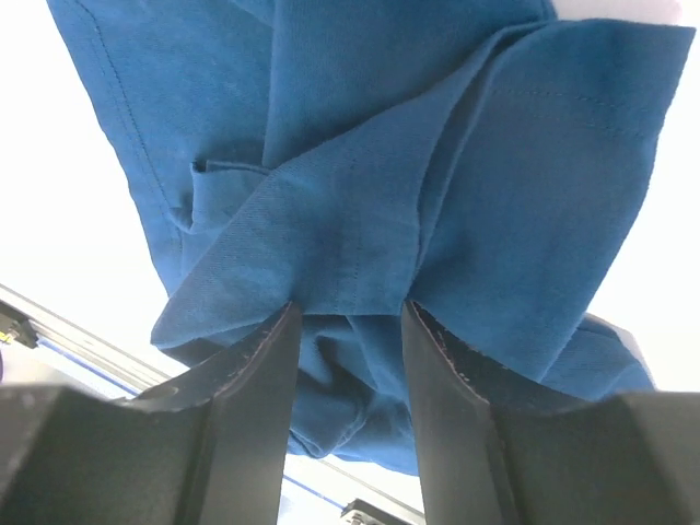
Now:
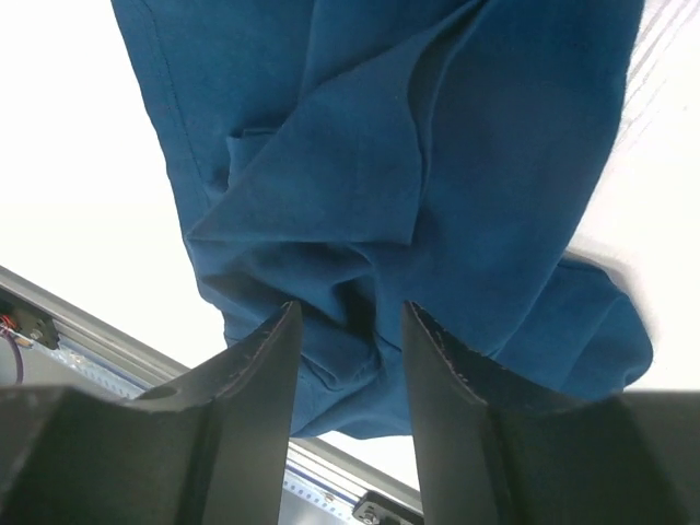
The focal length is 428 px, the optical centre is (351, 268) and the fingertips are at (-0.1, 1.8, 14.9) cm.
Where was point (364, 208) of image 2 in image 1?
[352, 286]
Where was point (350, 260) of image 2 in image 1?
[336, 324]
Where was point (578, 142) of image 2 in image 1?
[596, 212]
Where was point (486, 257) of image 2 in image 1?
[488, 325]
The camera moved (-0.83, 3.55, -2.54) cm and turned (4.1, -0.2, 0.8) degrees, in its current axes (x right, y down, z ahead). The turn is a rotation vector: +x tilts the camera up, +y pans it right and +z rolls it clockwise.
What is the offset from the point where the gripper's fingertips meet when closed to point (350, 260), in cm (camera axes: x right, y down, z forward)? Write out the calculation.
Same point in image 1: (336, 324)
Lens distortion: small
Corrected for the turn = (336, 324) rotated by (-4.1, 0.2, -0.8) degrees = (338, 356)
Shift in y = 356 - 260 = 96 px
Pixels from centre = 356 - 268 = 88 px
Depth = (focal length × move down - pixels from centre × move ahead) / shift = (428 × 3.55 - 88 × (-2.54)) / 96 = (1519.4 - (-223.52)) / 96 = 1742.92 / 96 = 18.2 cm
Right of the camera = (x - centre x) × depth / focal length = (350 - 351) × 18.2 / 428 = 0.0 cm
Down from the camera = (y - centre y) × depth / focal length = (260 - 268) × 18.2 / 428 = -0.3 cm
Offset = (right, down, depth) - fingertips = (0.0, -0.3, 18.2) - (-0.1, 1.8, 14.9) = (0.1, -2.1, 3.3) cm
Between the fingers? no
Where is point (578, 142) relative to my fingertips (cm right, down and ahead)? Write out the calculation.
Same point in image 1: (596, 212)
Lens distortion: small
Corrected for the turn = (596, 212) rotated by (-4.1, 0.2, -0.8) degrees = (596, 239)
Shift in y = 239 - 142 = 97 px
Pixels from centre = 239 - 268 = -29 px
Depth = (focal length × move down - pixels from centre × move ahead) / shift = (428 × 3.55 - (-29) × (-2.54)) / 97 = (1519.4 - 73.66) / 97 = 1445.74 / 97 = 14.9 cm
Right of the camera = (x - centre x) × depth / focal length = (578 - 351) × 14.9 / 428 = 7.9 cm
Down from the camera = (y - centre y) × depth / focal length = (142 - 268) × 14.9 / 428 = -4.4 cm
Offset = (right, down, depth) - fingertips = (7.9, -4.4, 14.9) - (-0.1, 1.8, 14.9) = (8.0, -6.2, 0.0) cm
Between the fingers? no
